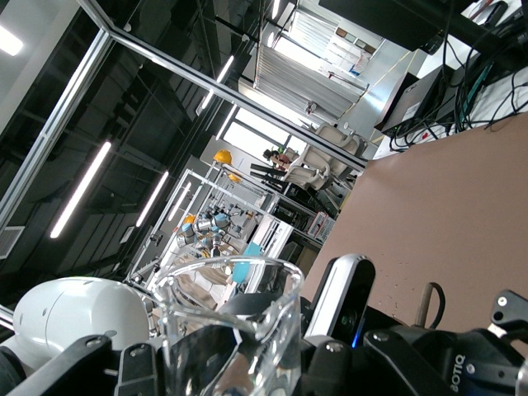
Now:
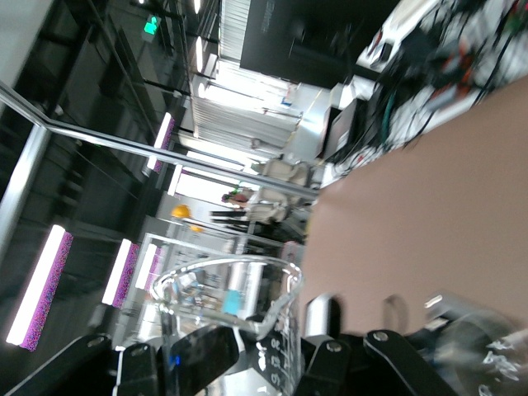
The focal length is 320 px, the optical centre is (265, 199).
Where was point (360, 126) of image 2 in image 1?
[436, 99]
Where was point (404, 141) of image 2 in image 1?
[490, 119]
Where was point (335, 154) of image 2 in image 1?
[397, 126]
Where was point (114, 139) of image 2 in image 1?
[172, 61]
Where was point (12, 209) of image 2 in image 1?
[64, 113]
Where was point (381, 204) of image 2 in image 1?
[439, 186]
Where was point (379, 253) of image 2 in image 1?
[421, 238]
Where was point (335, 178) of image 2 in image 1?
[390, 152]
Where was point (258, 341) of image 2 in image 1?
moved
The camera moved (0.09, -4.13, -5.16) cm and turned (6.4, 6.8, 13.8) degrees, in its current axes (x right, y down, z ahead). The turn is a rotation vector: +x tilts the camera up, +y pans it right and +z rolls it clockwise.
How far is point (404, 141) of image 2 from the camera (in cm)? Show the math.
Match in image 1: (490, 119)
Lens distortion: small
With the camera's turn undone = (490, 119) rotated by (-6.4, -6.8, -13.8) degrees = (414, 118)
Parallax in y = 118 - 141 = -23 px
Pixels from centre = 118 - 199 = -81 px
Depth = (focal length × move down - pixels from centre × move ahead) / parallax = (320 × (-4.13) - (-81) × (-5.16)) / (-23) = (-1321.6 - 417.96) / (-23) = -1739.56 / (-23) = 75.6 cm
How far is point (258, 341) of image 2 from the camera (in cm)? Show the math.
Match in image 1: it moved, so can't triangulate
Estimated depth ≈ 11.3 cm
